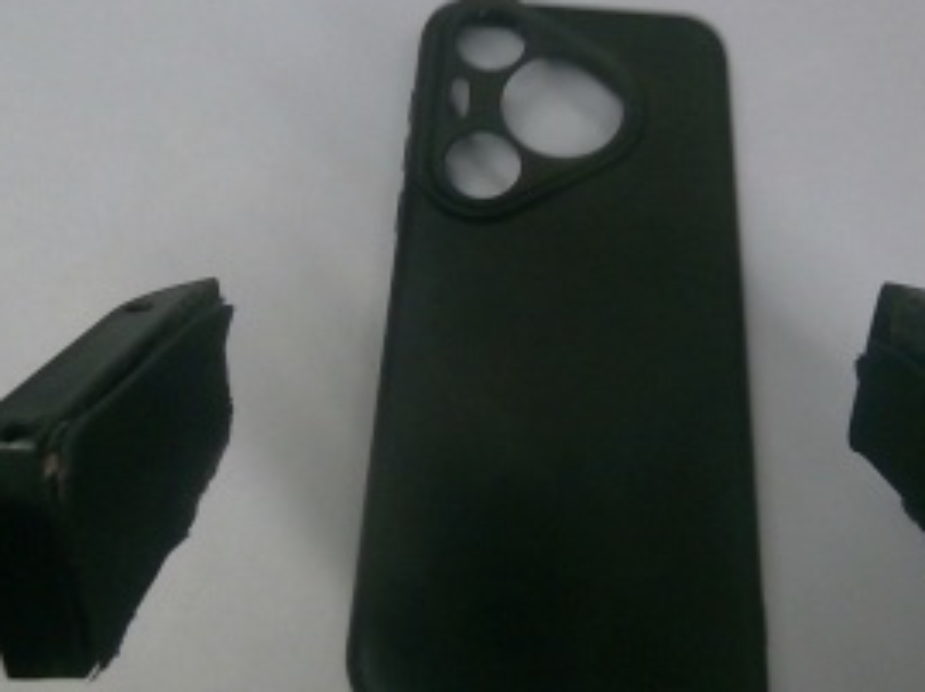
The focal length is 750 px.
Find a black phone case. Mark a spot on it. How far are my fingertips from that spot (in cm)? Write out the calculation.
Where the fingertips would meet: pixel (523, 323), depth ≈ 11.2 cm
Black phone case: pixel (560, 577), depth ≈ 14.0 cm
Forward = object depth - fingertip depth = 14.0 - 11.2 = 2.8 cm
Right of the fingertips ≈ 0.9 cm
Down from the fingertips ≈ 5.0 cm
Straight-line distance = √(forward² + right² + down²) = √(2.8² + 0.9² + 5.0²) = 5.8 cm
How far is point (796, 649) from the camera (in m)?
0.144
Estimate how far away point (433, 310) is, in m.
0.159
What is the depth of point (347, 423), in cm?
16.0
